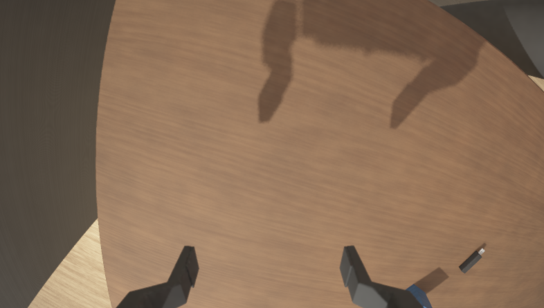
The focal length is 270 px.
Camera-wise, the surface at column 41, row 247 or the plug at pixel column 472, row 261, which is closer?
the plug at pixel column 472, row 261
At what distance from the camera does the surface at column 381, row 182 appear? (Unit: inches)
7.4 inches
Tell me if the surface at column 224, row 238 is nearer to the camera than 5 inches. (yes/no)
no
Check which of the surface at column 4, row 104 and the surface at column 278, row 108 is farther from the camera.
the surface at column 4, row 104
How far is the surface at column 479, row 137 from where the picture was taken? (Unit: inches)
6.7 inches
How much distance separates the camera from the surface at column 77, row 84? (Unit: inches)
13.5 inches
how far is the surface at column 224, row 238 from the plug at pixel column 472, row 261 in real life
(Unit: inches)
10.1 inches
